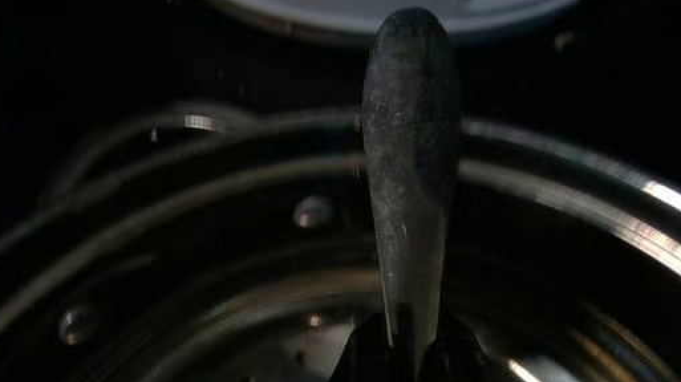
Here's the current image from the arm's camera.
The depth at the spoon is 10.3cm.
The span of the spoon along its longest direction is 6.9cm.
Width-wise, the spoon comes in at 1.7cm.
